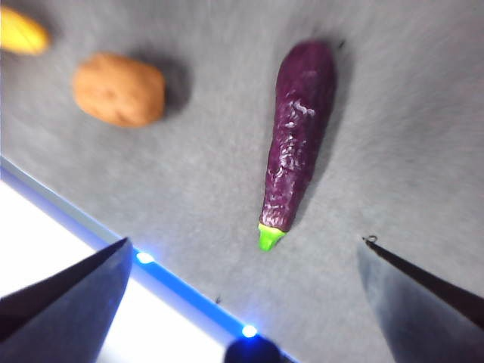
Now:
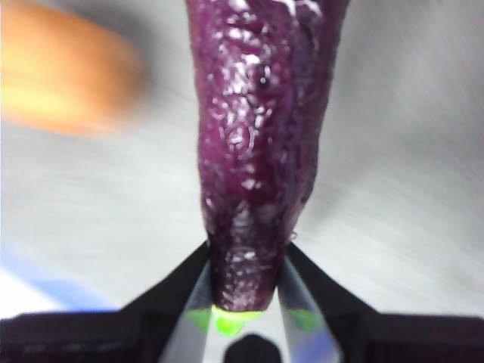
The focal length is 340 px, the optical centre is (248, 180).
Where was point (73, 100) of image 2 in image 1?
[126, 102]
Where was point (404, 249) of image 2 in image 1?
[325, 201]
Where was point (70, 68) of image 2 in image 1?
[126, 84]
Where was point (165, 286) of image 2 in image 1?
on the gripper
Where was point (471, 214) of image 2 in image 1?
[365, 177]
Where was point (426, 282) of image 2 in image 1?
[340, 224]
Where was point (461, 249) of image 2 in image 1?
[361, 201]
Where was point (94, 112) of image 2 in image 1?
[137, 109]
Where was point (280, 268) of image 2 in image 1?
on the gripper
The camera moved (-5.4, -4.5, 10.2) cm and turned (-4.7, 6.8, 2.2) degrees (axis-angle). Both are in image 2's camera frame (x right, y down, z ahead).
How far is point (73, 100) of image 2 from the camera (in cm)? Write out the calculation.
Match in image 1: (126, 102)
Lens distortion: small
With the camera's turn undone = (126, 102) rotated by (4.7, -6.8, -2.2) degrees = (71, 73)
Shift in y = 73 - 100 = -27 px
Pixels from centre = 73 - 180 = -107 px
Depth = (focal length * move down - pixels from centre * move ahead) / shift = (340 * (-4.5) - (-107) * 10.2) / (-27) = (-1530 - (-1091.4)) / (-27) = -438.6 / (-27) = 16.2 cm
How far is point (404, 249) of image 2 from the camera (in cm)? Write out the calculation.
Match in image 1: (325, 201)
Lens distortion: small
With the camera's turn undone = (325, 201) rotated by (4.7, -6.8, -2.2) degrees = (284, 171)
Shift in x = 284 - 404 = -120 px
Pixels from centre = 284 - 248 = 36 px
Depth = (focal length * move right - pixels from centre * move ahead) / shift = (340 * (-5.4) - 36 * 10.2) / (-120) = (-1836 - 367.2) / (-120) = -2203.2 / (-120) = 18.4 cm
